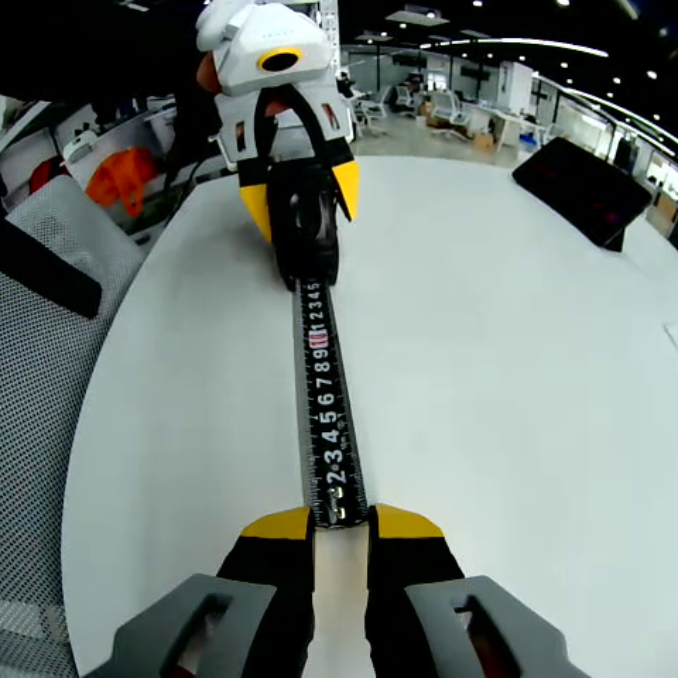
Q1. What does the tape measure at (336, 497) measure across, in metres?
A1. Roughly 0.027 m

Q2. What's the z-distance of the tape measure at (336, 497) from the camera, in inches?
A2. Roughly 4.6 in

